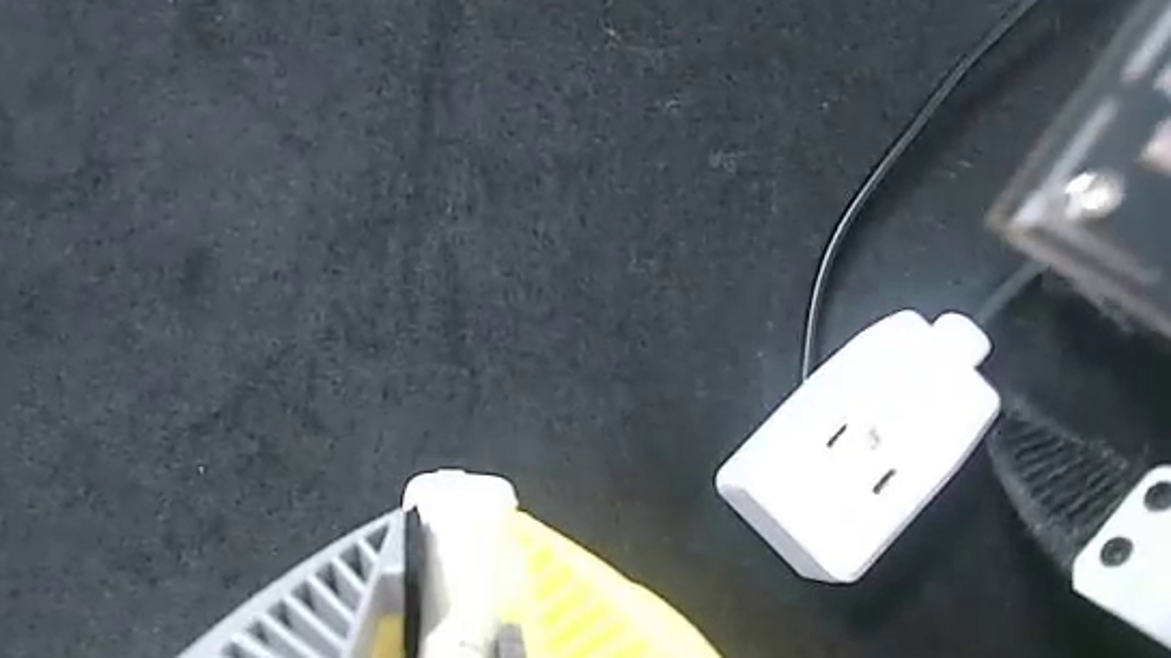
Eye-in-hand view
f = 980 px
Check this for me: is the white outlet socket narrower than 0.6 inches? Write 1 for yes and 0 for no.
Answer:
0
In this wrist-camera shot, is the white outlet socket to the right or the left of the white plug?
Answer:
right
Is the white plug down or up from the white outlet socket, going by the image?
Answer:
down
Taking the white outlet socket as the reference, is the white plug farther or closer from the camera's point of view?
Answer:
closer
